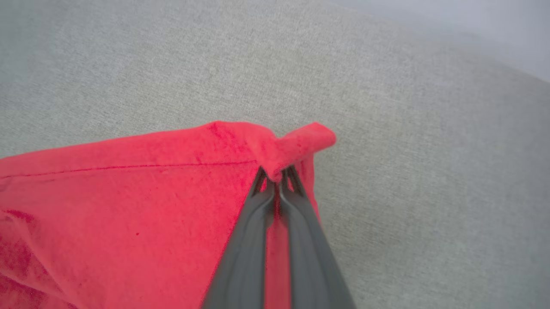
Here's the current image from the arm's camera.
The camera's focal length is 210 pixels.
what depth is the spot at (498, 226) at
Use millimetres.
The camera is 185 millimetres from the spot at (498, 226).
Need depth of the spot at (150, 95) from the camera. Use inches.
I'd estimate 8.1 inches.
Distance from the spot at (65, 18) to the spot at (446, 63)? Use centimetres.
roughly 43.7 centimetres
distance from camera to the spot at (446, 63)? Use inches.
The camera is 8.9 inches from the spot at (446, 63).
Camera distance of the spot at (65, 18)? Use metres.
The depth is 0.229 metres.
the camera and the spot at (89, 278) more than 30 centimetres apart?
no
